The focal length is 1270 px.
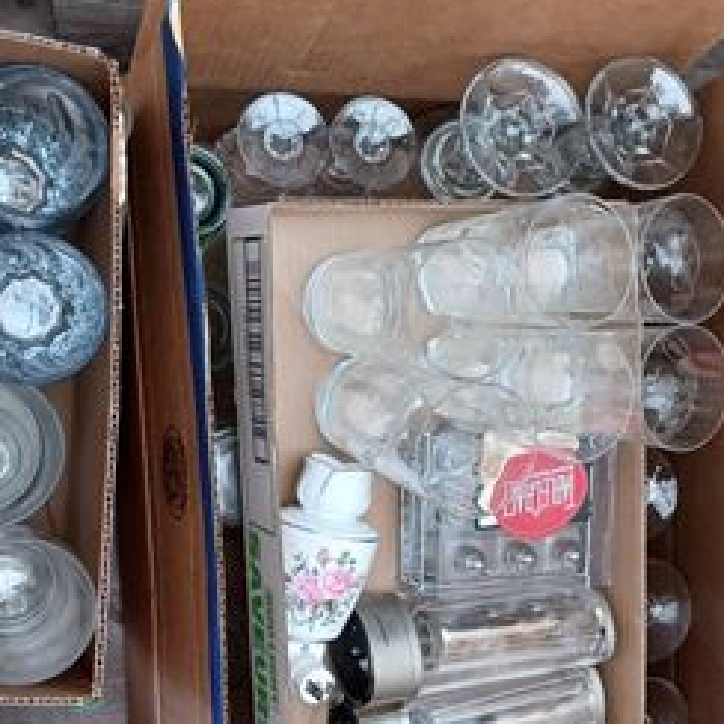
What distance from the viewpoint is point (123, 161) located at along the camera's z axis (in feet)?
3.05

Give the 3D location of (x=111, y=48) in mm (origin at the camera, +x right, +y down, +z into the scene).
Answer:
(-204, -256, 1105)

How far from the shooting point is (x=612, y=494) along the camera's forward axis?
112cm

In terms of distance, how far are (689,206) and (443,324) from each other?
0.23 m

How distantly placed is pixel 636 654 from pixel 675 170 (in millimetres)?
426

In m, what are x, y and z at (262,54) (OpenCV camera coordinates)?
(-0.08, -0.24, 1.04)

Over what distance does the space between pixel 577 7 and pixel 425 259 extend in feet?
0.75

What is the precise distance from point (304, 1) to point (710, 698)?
0.67 metres

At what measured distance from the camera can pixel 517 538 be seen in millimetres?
1112

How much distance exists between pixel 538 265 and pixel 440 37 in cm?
20

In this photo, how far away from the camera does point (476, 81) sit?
109 cm

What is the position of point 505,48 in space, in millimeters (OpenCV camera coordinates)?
(120, -256, 1068)

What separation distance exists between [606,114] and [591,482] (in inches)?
12.7

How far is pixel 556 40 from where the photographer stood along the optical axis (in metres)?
1.06

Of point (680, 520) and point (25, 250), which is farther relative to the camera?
point (680, 520)

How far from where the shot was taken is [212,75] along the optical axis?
1067mm

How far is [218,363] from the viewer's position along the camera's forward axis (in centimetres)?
113

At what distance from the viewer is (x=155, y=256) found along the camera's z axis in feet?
3.04

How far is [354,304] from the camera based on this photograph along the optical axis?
1.06m
